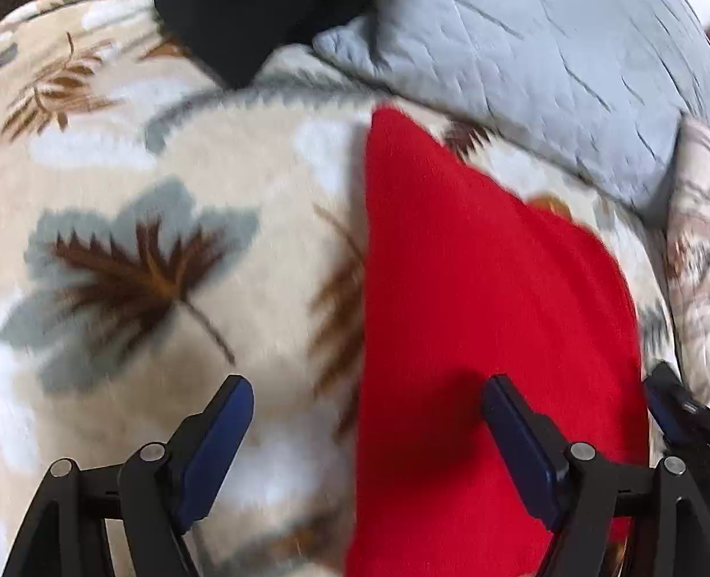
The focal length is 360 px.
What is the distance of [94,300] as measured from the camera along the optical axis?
152mm

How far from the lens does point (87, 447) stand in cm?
12.1

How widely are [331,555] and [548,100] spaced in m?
0.40

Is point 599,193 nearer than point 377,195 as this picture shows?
No

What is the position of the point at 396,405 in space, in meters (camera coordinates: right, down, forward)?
(0.015, 0.045, 0.129)

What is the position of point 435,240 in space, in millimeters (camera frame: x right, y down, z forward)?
(37, -22, 158)

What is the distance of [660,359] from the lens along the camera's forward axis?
253 mm

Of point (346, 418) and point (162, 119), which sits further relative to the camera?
point (162, 119)

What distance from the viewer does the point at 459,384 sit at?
0.13 meters

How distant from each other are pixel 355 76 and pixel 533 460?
330 millimetres

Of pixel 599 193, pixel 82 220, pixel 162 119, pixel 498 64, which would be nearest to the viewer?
pixel 82 220

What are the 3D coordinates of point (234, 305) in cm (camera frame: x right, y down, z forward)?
(-6.3, 0.9, 17.8)

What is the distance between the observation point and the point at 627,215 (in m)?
0.36

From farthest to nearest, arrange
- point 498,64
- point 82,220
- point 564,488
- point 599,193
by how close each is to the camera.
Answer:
point 599,193 → point 498,64 → point 82,220 → point 564,488

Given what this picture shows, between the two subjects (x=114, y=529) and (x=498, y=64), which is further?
(x=498, y=64)

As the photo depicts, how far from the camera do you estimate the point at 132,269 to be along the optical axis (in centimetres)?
16.7

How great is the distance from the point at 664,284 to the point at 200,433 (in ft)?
1.61

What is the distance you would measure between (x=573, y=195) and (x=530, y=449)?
349 millimetres

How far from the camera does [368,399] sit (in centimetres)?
13.8

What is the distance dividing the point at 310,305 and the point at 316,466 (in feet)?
0.28

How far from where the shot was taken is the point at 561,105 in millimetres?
275

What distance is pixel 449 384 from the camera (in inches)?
5.06

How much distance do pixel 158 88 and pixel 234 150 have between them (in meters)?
0.11
